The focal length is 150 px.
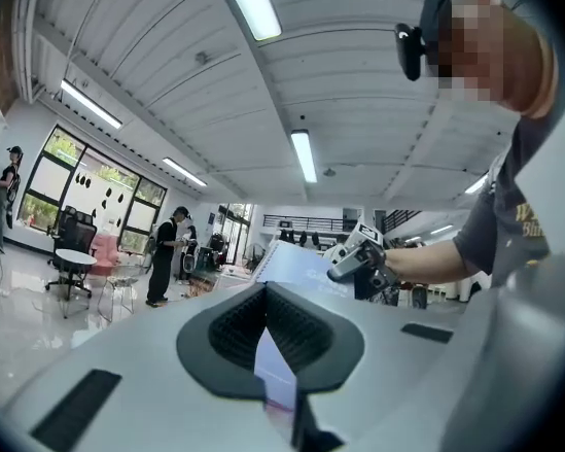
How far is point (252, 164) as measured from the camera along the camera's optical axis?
2904mm

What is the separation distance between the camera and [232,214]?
5.10m

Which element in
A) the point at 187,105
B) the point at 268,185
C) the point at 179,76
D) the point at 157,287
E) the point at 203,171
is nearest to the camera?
the point at 179,76

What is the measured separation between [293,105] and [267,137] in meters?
0.72

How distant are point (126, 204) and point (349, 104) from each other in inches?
205.08

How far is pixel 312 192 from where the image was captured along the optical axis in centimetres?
388.6

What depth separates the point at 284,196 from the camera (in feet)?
14.00

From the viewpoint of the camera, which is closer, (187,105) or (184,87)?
(184,87)

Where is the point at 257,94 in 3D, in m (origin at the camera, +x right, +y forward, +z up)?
(-0.250, 1.380, 1.488)

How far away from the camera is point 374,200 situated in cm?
357.2

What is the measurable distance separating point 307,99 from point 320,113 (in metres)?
0.26

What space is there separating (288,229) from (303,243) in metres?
0.47

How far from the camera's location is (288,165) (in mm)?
2802

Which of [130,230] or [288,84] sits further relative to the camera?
[130,230]

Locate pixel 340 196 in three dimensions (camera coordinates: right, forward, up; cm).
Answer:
(149.1, 385.6, 74.9)

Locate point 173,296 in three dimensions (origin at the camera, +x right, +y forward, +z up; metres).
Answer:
(-2.154, 2.583, -1.475)

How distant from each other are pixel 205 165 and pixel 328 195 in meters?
3.08

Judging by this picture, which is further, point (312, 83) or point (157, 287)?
point (157, 287)

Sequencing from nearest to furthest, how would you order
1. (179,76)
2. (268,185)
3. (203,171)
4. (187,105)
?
(179,76)
(187,105)
(203,171)
(268,185)

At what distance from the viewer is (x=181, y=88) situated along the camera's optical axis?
3.978 feet

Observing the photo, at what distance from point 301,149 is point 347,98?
80.8cm

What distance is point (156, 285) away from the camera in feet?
6.29

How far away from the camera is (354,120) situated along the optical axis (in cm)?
161.5
